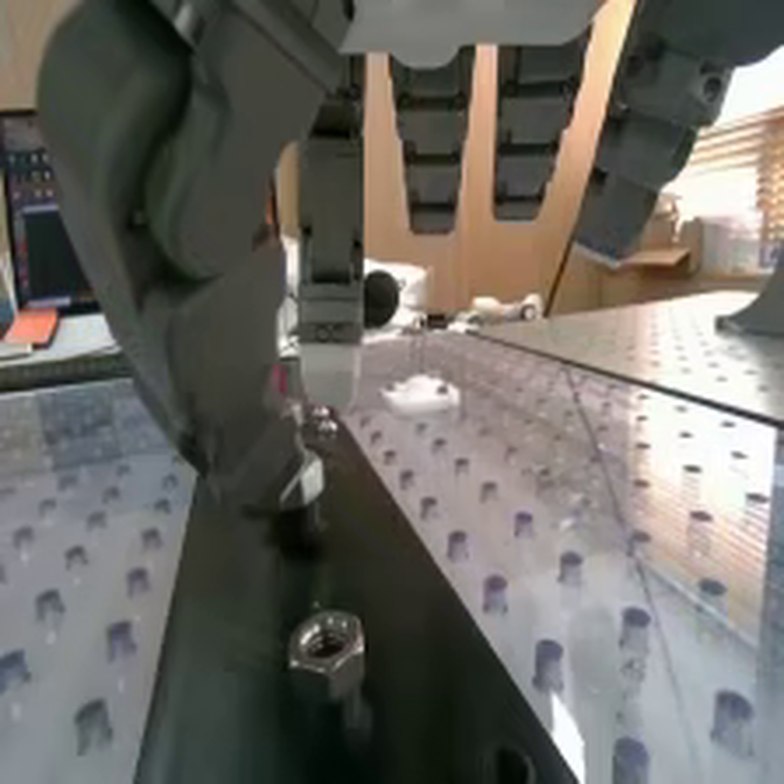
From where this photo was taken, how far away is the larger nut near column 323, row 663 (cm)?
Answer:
approximately 7.9 cm
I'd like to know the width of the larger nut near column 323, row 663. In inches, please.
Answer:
approximately 0.5 in
